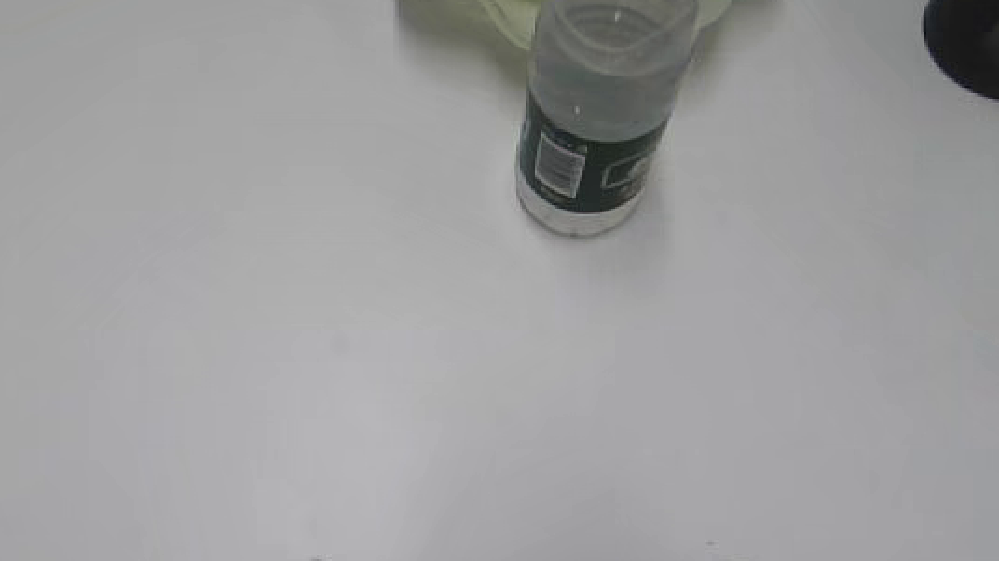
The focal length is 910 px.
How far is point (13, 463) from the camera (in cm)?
37.2
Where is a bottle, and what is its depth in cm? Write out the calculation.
Location: (614, 38)
Edge pixels: (527, 89), (671, 109)
Size in the image = sqrt((671 - 527)^2 + (109 - 89)^2) = 145 px
Physical size ≈ 5.4 cm
Depth = focal length * physical size / size in the image = 910 * 5.4 / 145 = 33.9 cm
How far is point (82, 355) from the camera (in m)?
0.390
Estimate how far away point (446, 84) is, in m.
0.445
